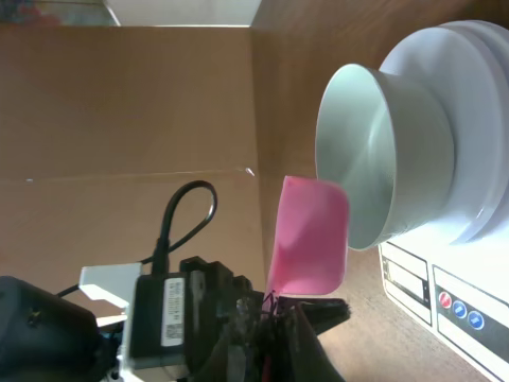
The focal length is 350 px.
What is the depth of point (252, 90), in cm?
99.6
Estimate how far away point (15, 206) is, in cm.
90.4
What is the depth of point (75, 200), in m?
0.93
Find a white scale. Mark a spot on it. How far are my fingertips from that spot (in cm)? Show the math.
Where the fingertips would meet: pixel (275, 317), depth ~ 9.5 cm
White scale: pixel (463, 265), depth ~ 21.8 cm
Ahead = object depth - fingertip depth = 21.8 - 9.5 = 12.3 cm
Right of the fingertips ~ 12.0 cm
Down from the fingertips ~ 1.3 cm
Total distance = sqrt(ahead**2 + right**2 + down**2) = sqrt(12.3**2 + 12.0**2 + 1.3**2) = 17.2 cm
